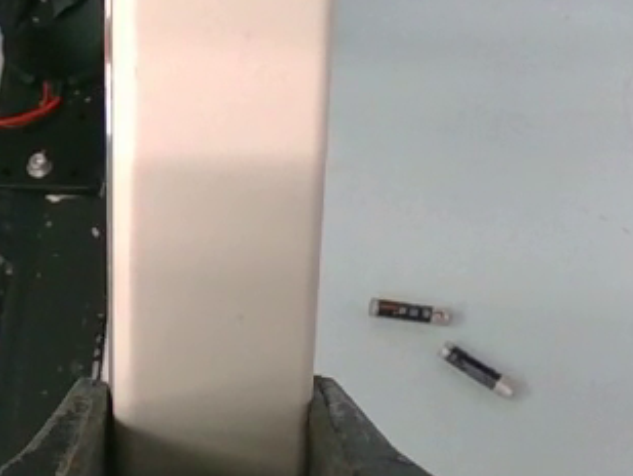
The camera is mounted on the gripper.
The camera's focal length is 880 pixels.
Question: So how far away from us is the point at x=97, y=146 in this picture? [millimetres] Digits only.
Answer: 515

Question: distance camera the point at x=439, y=454
[millimetres] Digits only.
Answer: 454

Question: Q: distance between the point at x=439, y=454 and the point at x=169, y=345? [millimetres] Digits only.
Answer: 360

Question: Q: distance between the point at x=582, y=216 and the point at x=97, y=146? [millimetres] Digits only.
Answer: 285

Question: How far back is the point at x=582, y=216 relative to the point at x=318, y=442, as seen by the camera? [millimetres] Digits only.
Answer: 405

Question: Can you tell how far the point at x=277, y=329 is from the camera? [millimetres] Digits only.
Answer: 121

Question: Looking at this photo, what's the depth of the point at x=169, y=345? [millimetres] Digits only.
Answer: 117

